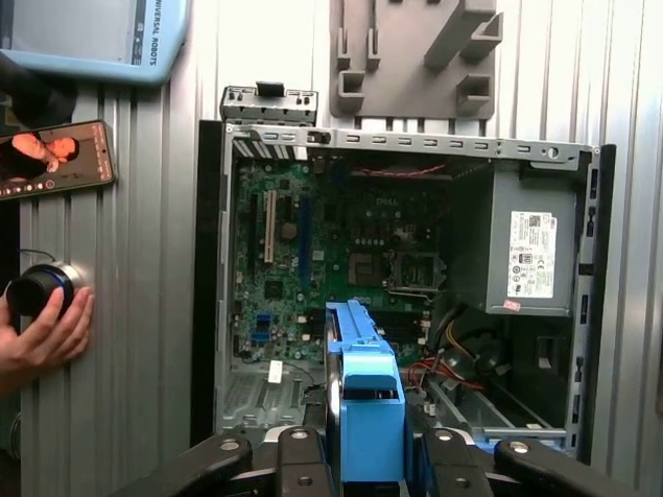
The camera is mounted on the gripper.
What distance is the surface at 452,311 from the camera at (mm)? 503
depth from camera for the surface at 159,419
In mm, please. 523
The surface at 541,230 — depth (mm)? 371
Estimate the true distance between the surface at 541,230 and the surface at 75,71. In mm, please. 528
